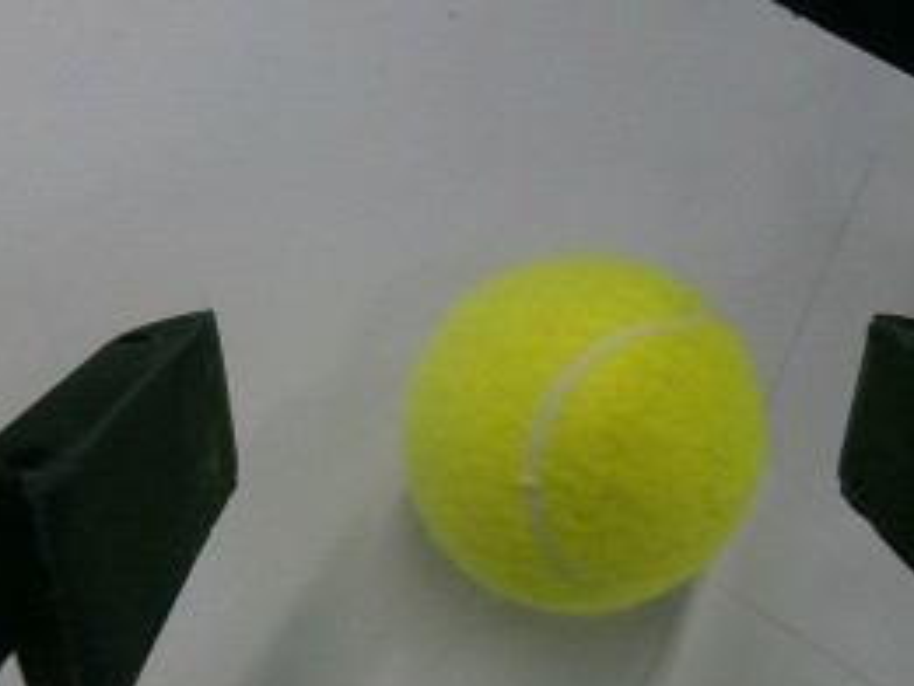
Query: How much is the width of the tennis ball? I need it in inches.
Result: around 2.4 inches
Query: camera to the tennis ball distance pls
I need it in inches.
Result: around 4.5 inches
